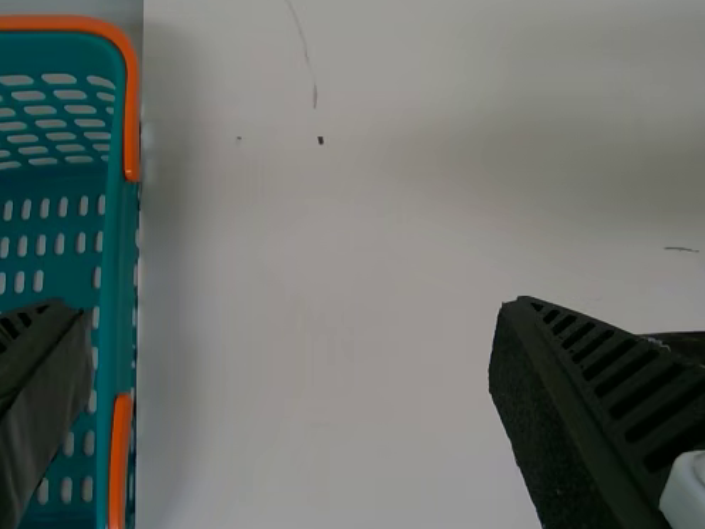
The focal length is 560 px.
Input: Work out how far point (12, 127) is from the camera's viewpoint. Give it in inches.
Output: About 17.8 in.
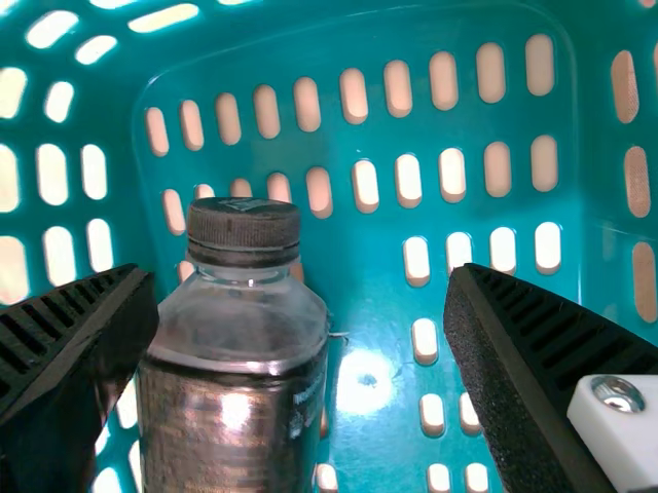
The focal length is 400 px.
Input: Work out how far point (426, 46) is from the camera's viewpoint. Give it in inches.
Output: About 6.2 in.
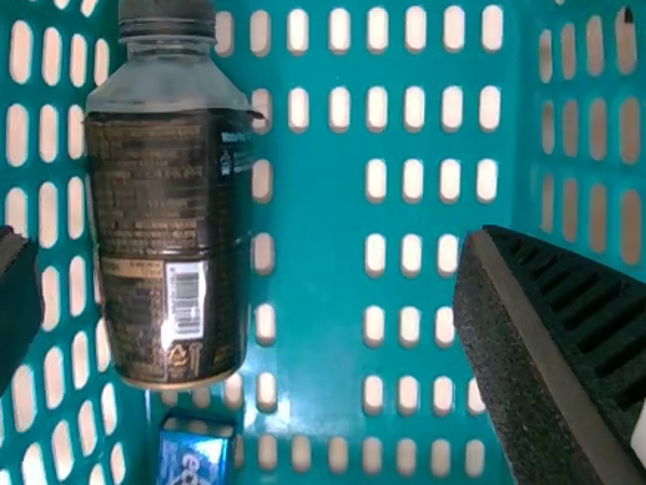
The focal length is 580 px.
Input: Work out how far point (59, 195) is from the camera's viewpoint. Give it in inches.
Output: About 9.0 in.
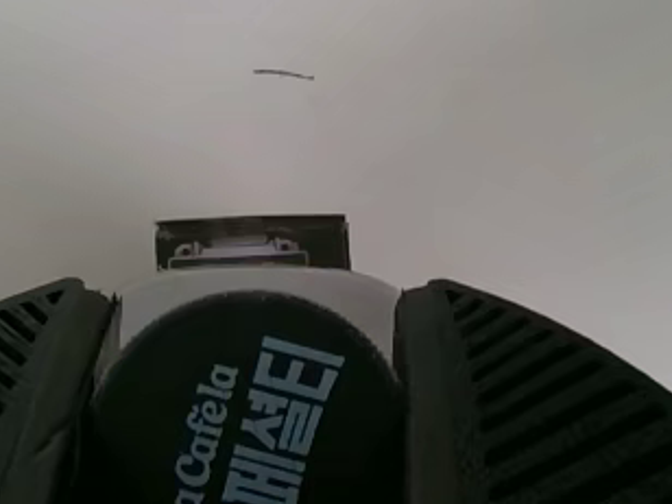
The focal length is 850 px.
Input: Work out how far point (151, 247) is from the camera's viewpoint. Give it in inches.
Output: About 12.2 in.
